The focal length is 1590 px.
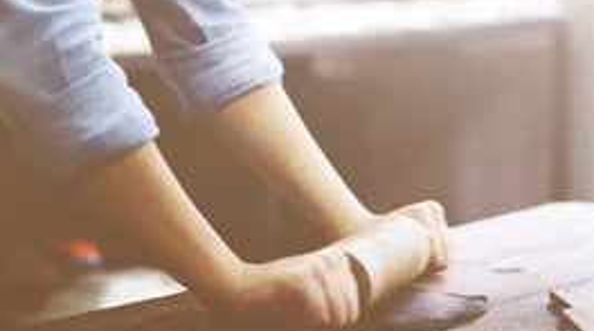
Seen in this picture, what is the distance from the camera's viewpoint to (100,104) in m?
1.23

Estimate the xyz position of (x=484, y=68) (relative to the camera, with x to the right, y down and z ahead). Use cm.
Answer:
(40, -21, 340)

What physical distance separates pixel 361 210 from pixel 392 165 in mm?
1746

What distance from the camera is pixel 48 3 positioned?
123 centimetres

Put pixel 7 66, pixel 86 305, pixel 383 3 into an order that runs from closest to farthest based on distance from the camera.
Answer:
pixel 7 66
pixel 86 305
pixel 383 3

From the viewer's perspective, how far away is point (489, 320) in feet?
4.20

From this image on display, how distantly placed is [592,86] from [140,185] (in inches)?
94.9

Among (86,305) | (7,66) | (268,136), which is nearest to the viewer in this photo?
(7,66)

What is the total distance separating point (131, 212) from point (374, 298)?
0.20 meters

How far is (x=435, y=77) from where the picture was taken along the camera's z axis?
3303 millimetres

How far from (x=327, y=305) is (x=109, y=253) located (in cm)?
198

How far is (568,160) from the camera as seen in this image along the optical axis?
3576 millimetres

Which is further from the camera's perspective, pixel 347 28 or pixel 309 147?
pixel 347 28

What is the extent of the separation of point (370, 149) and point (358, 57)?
0.76 feet

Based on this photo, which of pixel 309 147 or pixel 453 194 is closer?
pixel 309 147

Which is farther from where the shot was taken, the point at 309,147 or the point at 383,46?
the point at 383,46

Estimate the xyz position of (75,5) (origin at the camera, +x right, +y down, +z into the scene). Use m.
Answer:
(-0.17, -0.12, 1.24)

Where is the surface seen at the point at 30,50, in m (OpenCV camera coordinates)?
(-0.20, -0.09, 1.22)

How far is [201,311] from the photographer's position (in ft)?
4.32

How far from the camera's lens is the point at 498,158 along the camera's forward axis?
3.50 m

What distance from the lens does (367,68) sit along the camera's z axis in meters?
3.11

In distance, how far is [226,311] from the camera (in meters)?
1.23

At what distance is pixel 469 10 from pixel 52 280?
1.13m
